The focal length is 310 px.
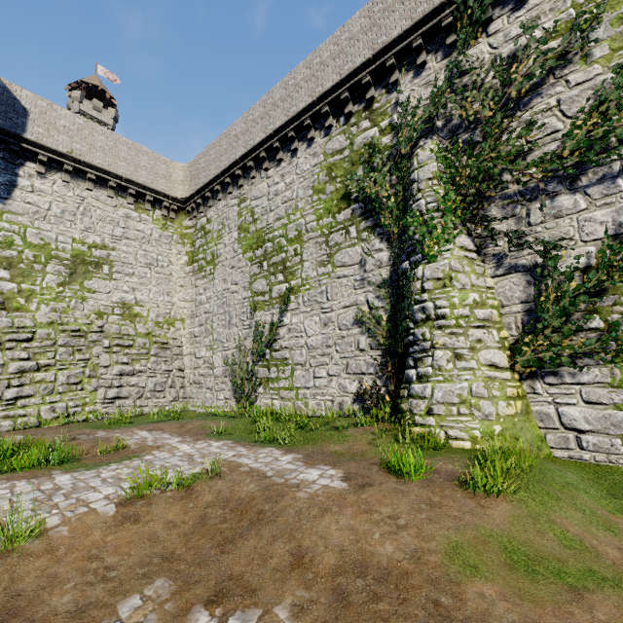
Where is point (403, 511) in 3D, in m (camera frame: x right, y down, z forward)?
(1.38, 3.00, 4.68)

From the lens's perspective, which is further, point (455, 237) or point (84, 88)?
point (84, 88)

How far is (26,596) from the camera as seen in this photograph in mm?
3688

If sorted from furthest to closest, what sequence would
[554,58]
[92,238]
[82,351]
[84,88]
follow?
1. [84,88]
2. [92,238]
3. [82,351]
4. [554,58]

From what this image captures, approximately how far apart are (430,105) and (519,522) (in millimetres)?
11198

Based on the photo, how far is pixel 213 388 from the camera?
656 inches

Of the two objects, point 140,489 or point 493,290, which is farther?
point 493,290

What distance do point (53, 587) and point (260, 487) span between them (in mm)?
2948

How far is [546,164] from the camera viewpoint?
783 cm

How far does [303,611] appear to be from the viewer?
10.8 feet

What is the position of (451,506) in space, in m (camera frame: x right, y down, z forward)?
(2.13, 2.98, 4.76)

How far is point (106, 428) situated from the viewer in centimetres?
1191

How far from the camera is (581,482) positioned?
6.00 metres

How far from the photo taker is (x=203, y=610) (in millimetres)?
3459

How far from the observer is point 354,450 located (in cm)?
763

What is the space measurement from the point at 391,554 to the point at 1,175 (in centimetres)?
2026

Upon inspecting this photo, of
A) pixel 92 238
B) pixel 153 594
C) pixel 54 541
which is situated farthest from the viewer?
pixel 92 238

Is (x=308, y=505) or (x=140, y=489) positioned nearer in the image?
(x=308, y=505)

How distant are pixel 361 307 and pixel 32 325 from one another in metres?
14.3

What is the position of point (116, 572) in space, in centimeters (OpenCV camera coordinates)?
(-256, 343, 409)

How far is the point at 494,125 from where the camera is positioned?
8719 millimetres

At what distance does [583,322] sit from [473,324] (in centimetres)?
226

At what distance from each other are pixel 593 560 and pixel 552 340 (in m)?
4.81
